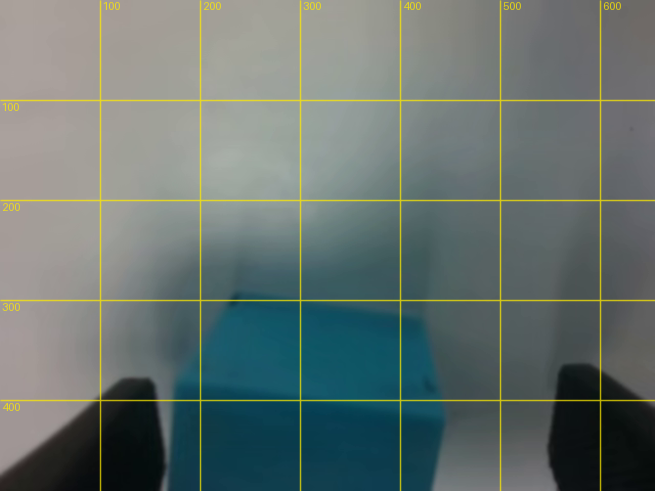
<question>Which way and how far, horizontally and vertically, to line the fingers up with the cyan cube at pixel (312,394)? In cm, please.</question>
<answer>0.8 to the left; 1.7 up</answer>
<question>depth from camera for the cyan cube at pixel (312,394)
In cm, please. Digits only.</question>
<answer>9.2</answer>
